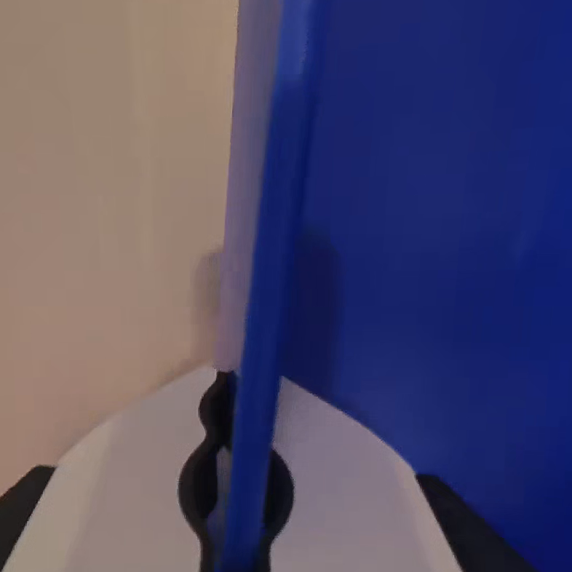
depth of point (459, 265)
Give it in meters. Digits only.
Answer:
0.187
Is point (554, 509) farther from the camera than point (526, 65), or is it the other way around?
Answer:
point (554, 509)
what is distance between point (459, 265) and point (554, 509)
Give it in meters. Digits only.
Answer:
0.103
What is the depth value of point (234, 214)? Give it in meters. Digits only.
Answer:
0.116
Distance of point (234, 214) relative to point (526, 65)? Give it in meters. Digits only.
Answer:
0.108
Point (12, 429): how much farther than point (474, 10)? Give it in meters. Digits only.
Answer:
0.077
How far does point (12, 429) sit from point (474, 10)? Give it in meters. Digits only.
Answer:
0.232
